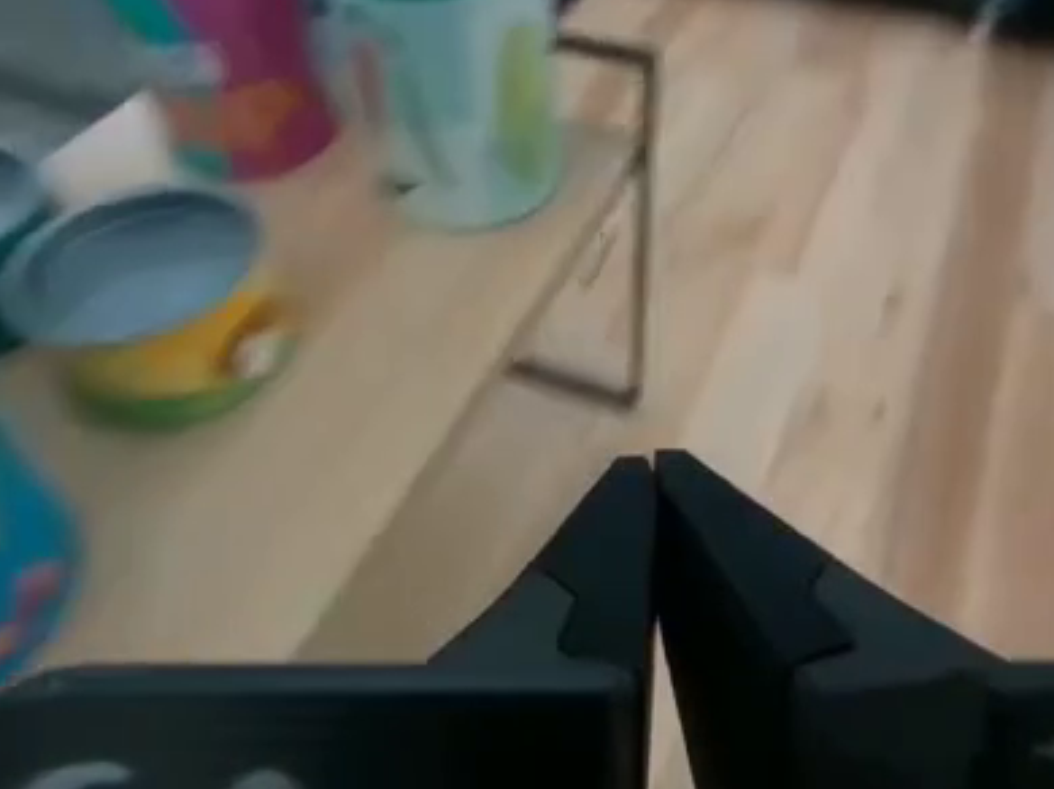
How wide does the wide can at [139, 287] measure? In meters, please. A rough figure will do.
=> 0.05 m
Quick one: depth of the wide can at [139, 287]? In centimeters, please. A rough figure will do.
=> 22 cm
